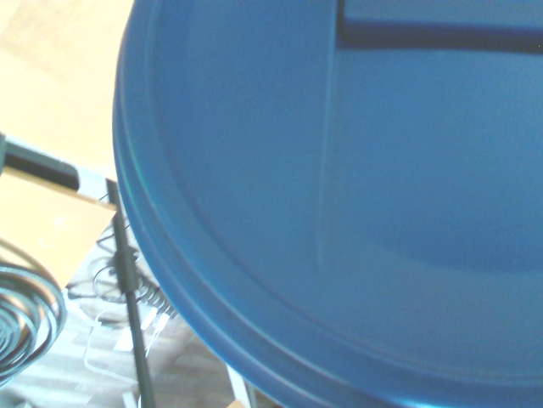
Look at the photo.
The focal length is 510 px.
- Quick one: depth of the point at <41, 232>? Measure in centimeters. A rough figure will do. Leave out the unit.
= 57
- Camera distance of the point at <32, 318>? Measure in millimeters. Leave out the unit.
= 609
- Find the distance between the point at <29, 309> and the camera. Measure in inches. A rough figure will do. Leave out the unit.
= 23
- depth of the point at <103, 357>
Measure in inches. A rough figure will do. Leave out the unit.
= 86
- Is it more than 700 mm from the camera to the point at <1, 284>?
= no
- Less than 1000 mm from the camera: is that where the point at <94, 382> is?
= no
